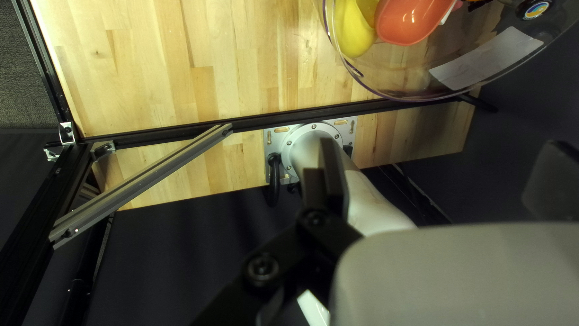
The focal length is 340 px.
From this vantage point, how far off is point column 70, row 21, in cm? 45.9
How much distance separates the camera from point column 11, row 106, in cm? 132.8
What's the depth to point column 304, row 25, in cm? 55.0
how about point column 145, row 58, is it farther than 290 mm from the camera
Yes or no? yes
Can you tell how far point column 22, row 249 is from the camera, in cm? 33.7
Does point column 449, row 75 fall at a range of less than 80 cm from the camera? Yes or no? yes
